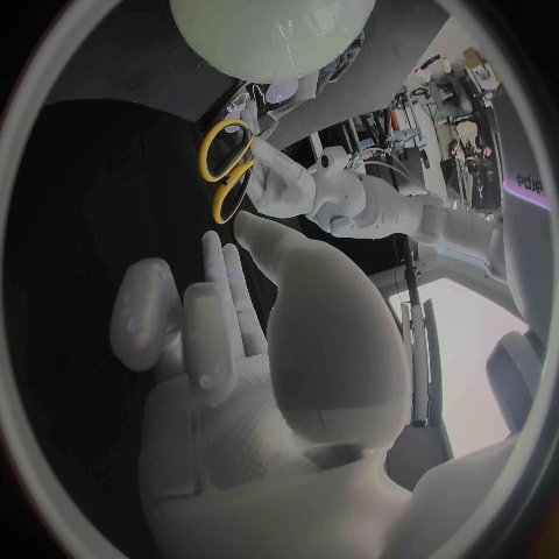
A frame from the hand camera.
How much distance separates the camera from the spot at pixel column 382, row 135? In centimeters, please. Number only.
53.3
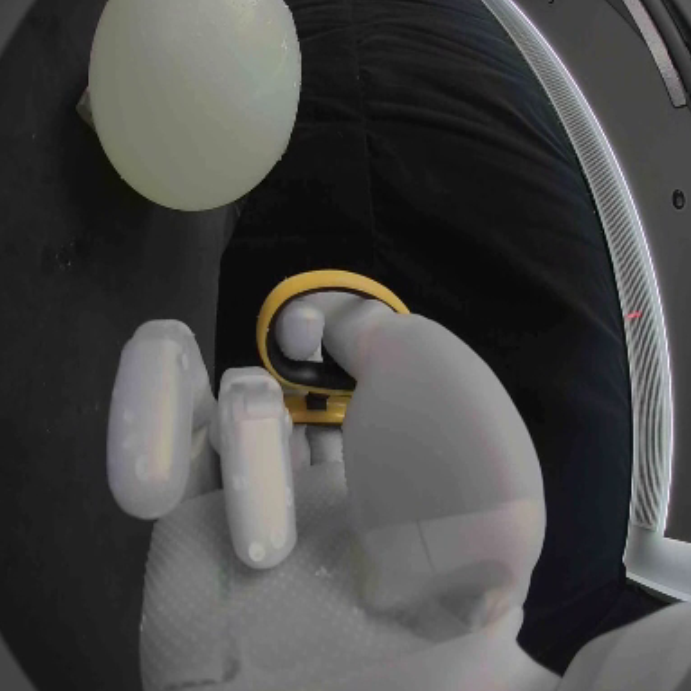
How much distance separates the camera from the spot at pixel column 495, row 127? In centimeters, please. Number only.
87.9
